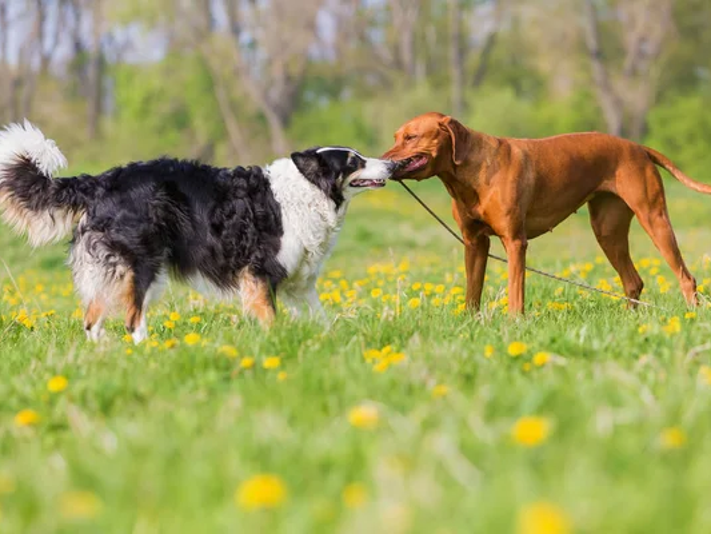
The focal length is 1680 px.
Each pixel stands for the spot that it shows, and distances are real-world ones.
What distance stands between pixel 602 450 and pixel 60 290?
548 inches

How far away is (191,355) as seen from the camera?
6.79 m

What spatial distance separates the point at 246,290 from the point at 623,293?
3453 mm

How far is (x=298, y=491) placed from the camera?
409 centimetres

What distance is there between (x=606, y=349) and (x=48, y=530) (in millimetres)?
3718

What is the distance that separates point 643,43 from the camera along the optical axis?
241 ft

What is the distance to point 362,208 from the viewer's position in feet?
122

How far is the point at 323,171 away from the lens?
35.1ft

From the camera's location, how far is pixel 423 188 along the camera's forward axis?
156 feet

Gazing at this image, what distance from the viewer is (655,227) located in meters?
11.2

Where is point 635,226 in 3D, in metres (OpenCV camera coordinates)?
(6.51, -0.95, 39.06)

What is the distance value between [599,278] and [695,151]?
6179 centimetres

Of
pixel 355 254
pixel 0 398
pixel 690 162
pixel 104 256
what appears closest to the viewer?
pixel 0 398

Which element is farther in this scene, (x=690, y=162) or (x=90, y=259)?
(x=690, y=162)

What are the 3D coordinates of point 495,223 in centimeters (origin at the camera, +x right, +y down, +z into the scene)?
(85, -26, 1023)

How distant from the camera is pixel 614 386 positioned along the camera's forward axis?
5320 millimetres

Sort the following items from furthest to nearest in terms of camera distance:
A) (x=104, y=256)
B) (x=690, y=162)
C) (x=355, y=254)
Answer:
(x=690, y=162) > (x=355, y=254) > (x=104, y=256)

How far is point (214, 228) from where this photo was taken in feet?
34.2

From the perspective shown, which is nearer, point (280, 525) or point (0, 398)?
point (280, 525)

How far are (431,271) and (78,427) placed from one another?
1052 cm

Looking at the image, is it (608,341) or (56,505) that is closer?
(56,505)

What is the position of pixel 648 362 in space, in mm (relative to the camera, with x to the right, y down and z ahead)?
(1099, 357, 6296)

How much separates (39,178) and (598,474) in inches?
265
